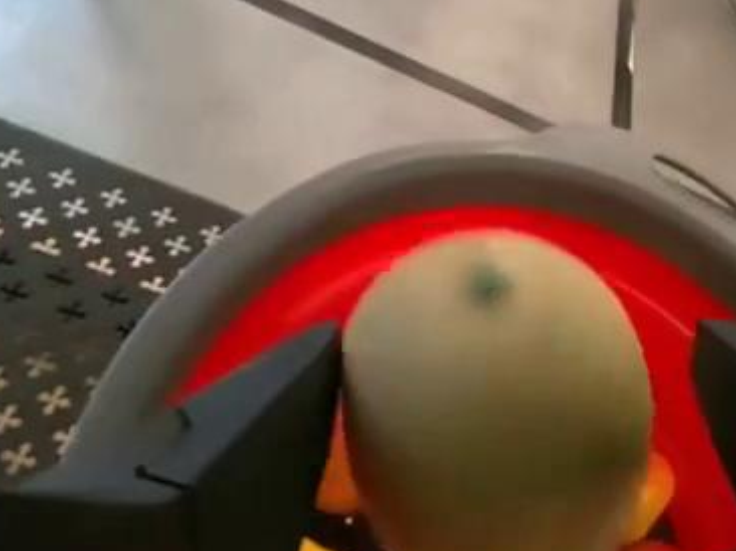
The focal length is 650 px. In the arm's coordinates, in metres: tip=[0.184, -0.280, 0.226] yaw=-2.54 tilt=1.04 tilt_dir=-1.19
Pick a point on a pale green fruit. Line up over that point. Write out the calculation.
Pale green fruit: pixel (495, 395)
Where the gripper would land: (530, 340)
Offset right in the picture ≈ -0.013 m
Offset up in the picture ≈ -0.017 m
Picture right, in the arm's axes = (cos(yaw), sin(yaw)) = (cos(-2.54), sin(-2.54)) = (-0.824, -0.566)
Picture up, in the arm's axes = (-sin(yaw), cos(yaw)) = (0.566, -0.824)
Move = offset right * picture right + offset up * picture up = -0.013 * (-0.824, -0.566) + (-0.017) * (0.566, -0.824) = (0.001, 0.021) m
Target = tip + move = (0.184, -0.280) + (0.001, 0.021) = (0.185, -0.259) m
Length of the move = sqrt(0.001^2 + 0.021^2) = 0.021 m
Lined up before the move (within 0.02 m)? 0.021 >= 0.02, so no
